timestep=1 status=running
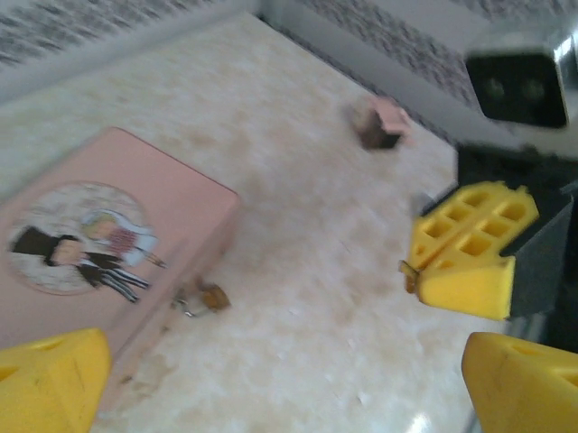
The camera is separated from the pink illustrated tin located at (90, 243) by 31.6 cm.
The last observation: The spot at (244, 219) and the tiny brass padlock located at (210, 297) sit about 12.4 cm from each other.
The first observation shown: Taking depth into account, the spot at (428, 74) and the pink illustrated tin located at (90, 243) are 63.8 cm apart.
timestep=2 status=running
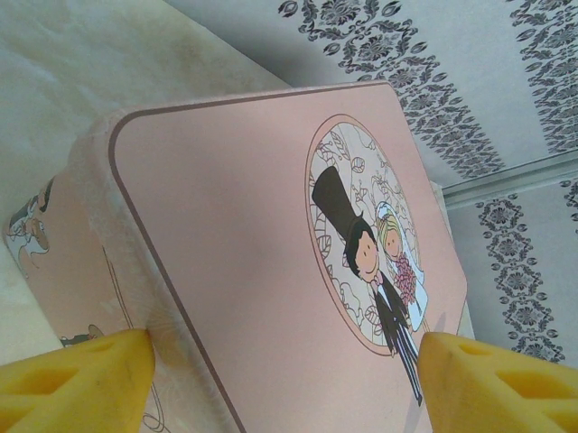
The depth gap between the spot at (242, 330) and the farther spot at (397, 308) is 7.9 cm.
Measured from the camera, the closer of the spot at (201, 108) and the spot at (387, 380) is the spot at (201, 108).
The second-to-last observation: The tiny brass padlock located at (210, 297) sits 37.4 cm from the camera.
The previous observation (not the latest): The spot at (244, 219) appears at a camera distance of 46.4 cm.
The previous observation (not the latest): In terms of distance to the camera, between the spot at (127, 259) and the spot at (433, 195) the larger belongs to the spot at (433, 195).
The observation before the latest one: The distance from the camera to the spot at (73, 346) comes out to 8.1 cm.
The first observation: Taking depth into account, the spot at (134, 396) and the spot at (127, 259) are 13.2 cm apart.
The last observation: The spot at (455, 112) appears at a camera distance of 43.5 cm.
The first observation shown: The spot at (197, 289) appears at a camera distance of 39.0 cm.
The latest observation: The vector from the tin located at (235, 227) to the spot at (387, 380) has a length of 9.9 cm.
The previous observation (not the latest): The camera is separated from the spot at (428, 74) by 66.4 cm.
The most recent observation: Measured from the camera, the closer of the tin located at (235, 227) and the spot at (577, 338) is the tin located at (235, 227).
